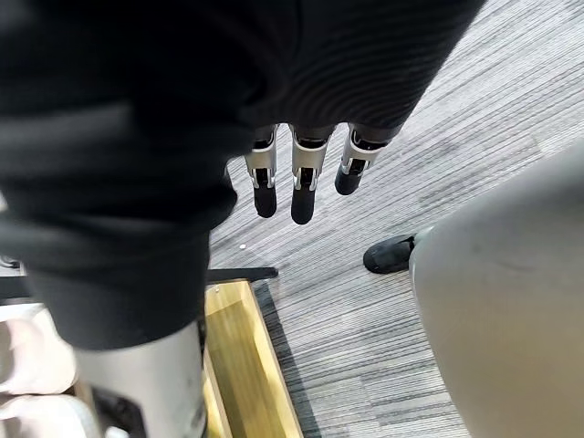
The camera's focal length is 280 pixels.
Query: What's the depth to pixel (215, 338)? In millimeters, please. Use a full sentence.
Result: Along the camera's viewing axis, pixel (215, 338) is 642 millimetres out.
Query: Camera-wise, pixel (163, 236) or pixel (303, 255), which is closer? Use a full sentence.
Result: Of pixel (163, 236) and pixel (303, 255), the shallower in depth is pixel (163, 236).
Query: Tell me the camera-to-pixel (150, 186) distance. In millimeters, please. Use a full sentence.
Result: Relative to the camera, pixel (150, 186) sits at a depth of 46 millimetres.
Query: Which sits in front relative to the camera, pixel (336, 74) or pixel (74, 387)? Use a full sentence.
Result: Looking at pixel (336, 74) and pixel (74, 387), the camera sits closer to pixel (336, 74).
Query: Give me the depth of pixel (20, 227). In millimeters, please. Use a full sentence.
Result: Pixel (20, 227) lies at roughly 43 millimetres from the camera.
